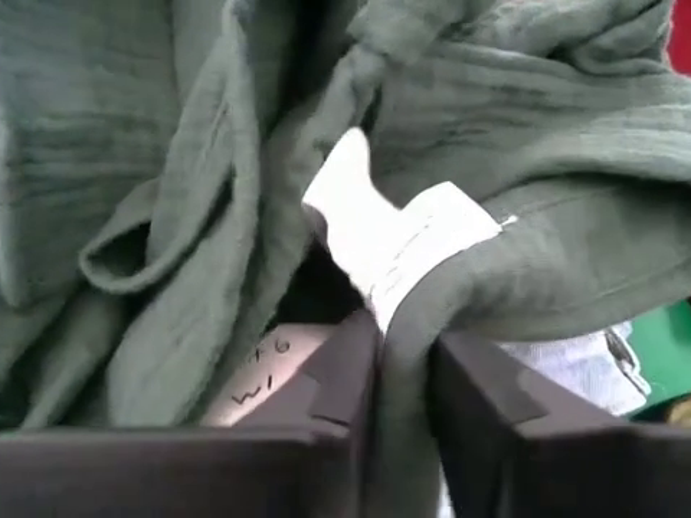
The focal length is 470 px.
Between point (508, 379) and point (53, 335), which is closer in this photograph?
point (508, 379)

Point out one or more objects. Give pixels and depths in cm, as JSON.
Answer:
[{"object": "white sewn-in care label", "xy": [398, 238], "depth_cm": 9.9}]

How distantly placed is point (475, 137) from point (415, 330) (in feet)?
0.18

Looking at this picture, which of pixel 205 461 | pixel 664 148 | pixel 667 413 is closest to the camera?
pixel 205 461

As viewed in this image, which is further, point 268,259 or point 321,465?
point 268,259

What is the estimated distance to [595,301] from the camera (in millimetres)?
103

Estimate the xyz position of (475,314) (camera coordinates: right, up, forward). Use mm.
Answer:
(26, -11, 95)

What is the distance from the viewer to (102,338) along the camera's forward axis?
0.13 meters

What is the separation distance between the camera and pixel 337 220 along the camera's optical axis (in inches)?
4.08

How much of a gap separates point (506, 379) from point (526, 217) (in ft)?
0.15

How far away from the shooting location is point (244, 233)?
0.339 ft

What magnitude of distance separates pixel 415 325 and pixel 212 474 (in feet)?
0.20

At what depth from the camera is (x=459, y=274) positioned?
91 millimetres

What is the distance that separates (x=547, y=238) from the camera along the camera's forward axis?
3.97 inches

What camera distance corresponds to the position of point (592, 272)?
0.338 feet

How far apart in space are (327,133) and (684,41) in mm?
167

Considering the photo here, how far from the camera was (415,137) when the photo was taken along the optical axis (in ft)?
0.37

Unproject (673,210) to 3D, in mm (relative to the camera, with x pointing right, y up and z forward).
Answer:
(74, 11, 104)
